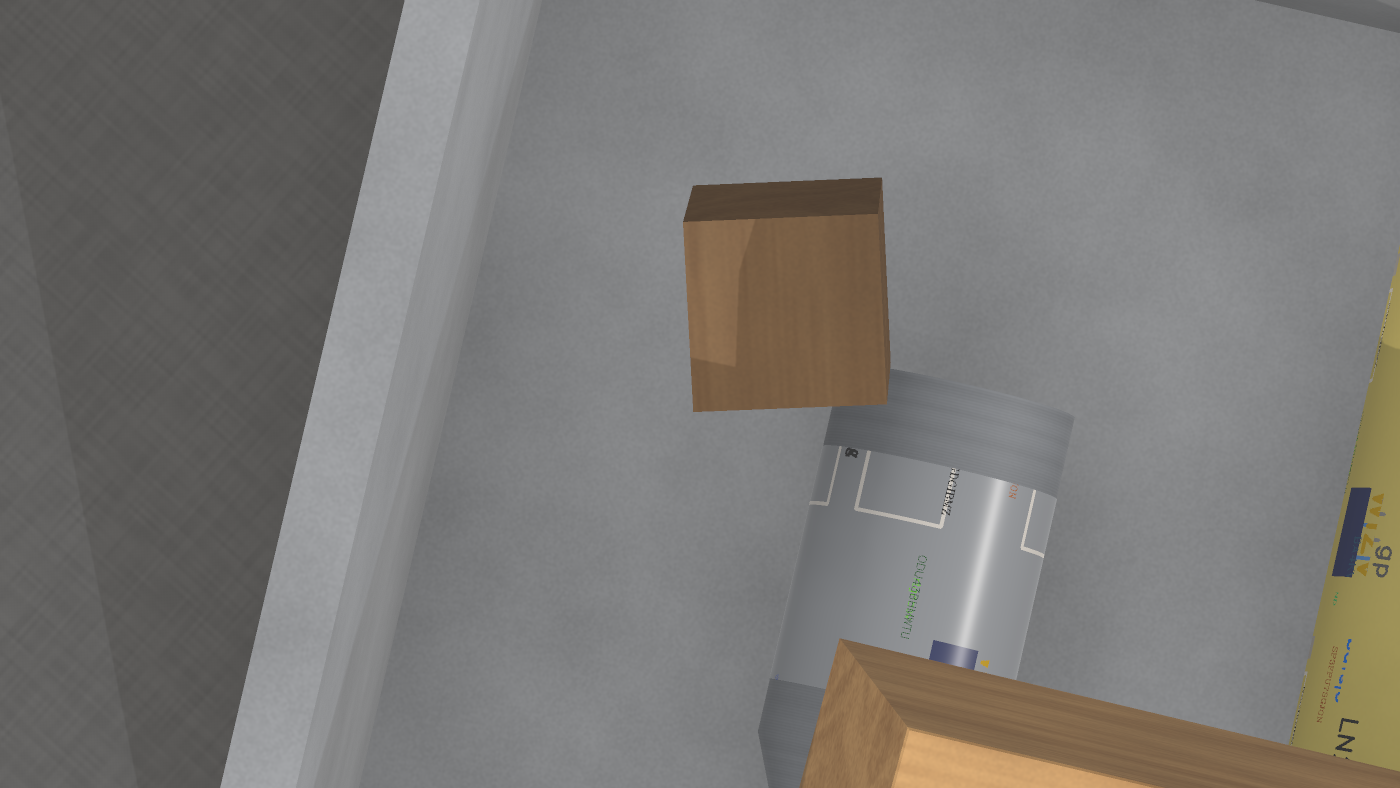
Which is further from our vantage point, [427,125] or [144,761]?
[144,761]

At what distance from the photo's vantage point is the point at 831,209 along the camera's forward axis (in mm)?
1045

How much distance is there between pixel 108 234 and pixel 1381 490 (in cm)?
24.1

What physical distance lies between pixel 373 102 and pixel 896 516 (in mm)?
131

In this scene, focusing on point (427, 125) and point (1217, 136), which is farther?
point (1217, 136)

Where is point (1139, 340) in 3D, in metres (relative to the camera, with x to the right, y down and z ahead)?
(0.081, -0.010, 1.113)

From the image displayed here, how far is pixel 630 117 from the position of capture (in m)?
1.116

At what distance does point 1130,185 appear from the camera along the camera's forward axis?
1115mm

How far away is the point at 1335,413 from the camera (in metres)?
1.112

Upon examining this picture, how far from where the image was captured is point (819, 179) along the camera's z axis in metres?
1.115

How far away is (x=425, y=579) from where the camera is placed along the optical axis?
111.0cm

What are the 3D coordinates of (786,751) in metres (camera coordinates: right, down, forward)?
(0.015, 0.063, 1.074)

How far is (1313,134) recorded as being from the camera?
111.6 centimetres

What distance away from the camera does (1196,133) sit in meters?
1.116

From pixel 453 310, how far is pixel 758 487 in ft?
0.257
